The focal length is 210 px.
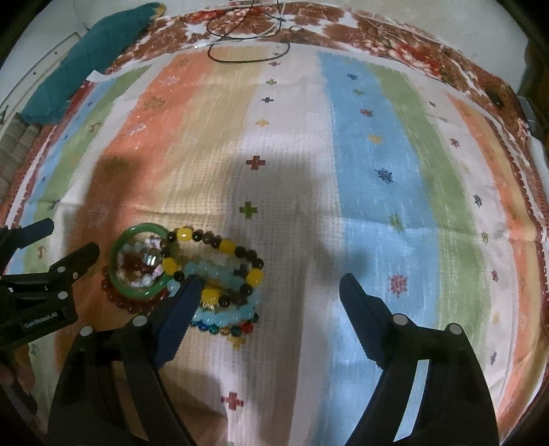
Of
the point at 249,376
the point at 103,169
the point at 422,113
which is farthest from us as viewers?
the point at 422,113

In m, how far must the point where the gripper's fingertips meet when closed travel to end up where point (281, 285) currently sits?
0.038

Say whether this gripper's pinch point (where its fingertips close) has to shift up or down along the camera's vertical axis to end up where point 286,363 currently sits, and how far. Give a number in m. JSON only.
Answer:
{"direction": "down", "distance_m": 0.073}

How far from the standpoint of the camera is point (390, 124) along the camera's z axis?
0.242 m

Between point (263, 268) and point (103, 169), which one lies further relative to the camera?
point (103, 169)

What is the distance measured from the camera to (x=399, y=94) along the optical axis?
0.282 m

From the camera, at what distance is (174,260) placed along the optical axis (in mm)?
156

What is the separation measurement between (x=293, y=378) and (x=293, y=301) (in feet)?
0.217

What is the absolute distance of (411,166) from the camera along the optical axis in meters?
0.213

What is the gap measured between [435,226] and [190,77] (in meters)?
0.430

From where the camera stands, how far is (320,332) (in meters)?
0.148

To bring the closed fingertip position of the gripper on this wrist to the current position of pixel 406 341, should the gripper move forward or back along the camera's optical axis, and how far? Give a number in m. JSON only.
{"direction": "back", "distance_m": 0.076}

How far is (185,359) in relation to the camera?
0.141m

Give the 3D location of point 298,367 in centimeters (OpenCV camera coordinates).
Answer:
(1.9, 11.3, 13.8)

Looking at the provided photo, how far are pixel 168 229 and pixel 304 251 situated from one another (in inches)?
5.05

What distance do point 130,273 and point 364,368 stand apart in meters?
0.226

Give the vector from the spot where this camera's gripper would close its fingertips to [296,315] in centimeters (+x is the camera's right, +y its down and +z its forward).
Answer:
(1.7, 3.5, 2.6)

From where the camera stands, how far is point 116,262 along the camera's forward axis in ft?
0.526

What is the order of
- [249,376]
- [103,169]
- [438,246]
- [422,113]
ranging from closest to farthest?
[249,376], [438,246], [103,169], [422,113]

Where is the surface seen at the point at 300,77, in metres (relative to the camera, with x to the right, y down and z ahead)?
(0.043, -0.237, 0.279)

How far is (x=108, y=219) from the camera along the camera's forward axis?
187 mm

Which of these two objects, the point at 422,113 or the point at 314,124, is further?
the point at 422,113

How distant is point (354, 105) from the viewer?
0.835 feet

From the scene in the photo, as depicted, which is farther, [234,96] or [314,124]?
[234,96]

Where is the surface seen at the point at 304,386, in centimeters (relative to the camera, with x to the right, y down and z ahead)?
(2.5, 13.0, 13.1)

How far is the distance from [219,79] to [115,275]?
31.8 cm

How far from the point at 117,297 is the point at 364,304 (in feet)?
0.681
